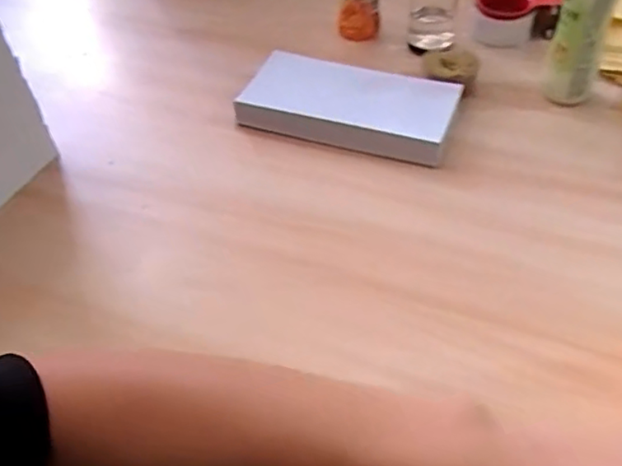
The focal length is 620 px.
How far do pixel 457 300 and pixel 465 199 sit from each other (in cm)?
13.9

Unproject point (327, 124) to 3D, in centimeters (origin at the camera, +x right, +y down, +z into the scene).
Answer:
(2.0, -13.3, 75.8)

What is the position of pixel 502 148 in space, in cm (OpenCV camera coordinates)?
(23.4, -10.3, 75.2)

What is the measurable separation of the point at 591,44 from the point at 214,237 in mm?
489

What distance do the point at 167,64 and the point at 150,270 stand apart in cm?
41.9

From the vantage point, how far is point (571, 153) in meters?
0.739

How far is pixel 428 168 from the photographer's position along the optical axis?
0.715 meters

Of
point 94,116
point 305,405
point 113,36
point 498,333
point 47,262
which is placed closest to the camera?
point 305,405

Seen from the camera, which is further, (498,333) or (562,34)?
(562,34)

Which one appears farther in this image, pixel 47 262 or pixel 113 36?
pixel 113 36

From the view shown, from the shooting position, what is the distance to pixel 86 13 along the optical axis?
1.031 meters

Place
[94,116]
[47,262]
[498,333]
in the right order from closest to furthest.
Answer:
1. [498,333]
2. [47,262]
3. [94,116]

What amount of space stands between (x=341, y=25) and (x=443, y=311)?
1.711 ft

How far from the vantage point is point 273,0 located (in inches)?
42.44

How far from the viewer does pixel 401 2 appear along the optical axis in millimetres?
956

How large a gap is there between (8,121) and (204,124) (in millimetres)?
234

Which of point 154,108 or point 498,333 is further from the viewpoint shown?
point 154,108

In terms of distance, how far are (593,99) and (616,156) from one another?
0.107 meters

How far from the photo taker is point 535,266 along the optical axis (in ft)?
2.037

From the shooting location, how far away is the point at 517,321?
57.3 cm

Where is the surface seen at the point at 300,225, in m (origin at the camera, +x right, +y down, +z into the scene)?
(-0.011, -0.008, 0.662)

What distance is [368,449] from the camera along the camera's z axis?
267 millimetres

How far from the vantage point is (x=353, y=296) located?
1.985 ft
